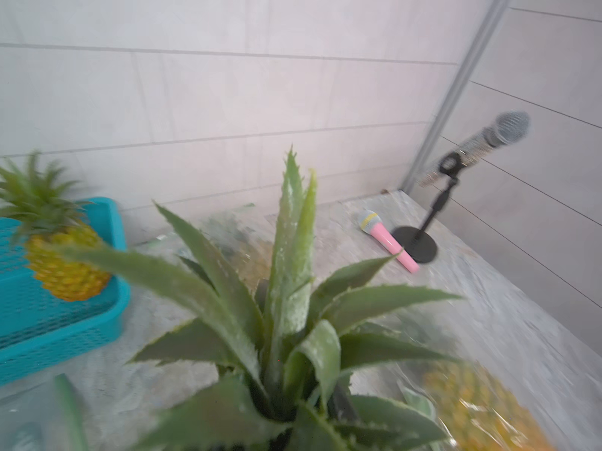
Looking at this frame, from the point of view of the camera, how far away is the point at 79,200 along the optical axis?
1.389 feet

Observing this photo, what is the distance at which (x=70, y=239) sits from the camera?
1.112 feet

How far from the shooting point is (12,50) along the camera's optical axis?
0.30 meters

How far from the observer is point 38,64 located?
1.045ft

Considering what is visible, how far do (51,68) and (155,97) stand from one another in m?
0.13

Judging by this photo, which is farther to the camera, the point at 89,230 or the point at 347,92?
the point at 347,92

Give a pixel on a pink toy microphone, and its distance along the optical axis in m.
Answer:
(387,240), 0.606 m

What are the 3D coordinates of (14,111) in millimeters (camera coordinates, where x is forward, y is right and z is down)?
(331, -404, -151)

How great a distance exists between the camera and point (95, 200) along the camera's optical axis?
0.43 m

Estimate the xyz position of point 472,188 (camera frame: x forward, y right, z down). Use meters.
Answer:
(0.706, 0.448, -0.089)

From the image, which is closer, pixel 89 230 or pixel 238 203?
pixel 89 230

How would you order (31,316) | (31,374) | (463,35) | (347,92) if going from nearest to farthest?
(31,374) → (31,316) → (347,92) → (463,35)

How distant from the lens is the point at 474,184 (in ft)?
2.30

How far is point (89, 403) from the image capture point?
298 millimetres

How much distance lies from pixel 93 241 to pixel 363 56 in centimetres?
59.0

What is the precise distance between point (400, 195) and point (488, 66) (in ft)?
1.11

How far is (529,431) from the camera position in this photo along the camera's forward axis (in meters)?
0.30

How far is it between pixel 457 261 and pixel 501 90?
0.38m
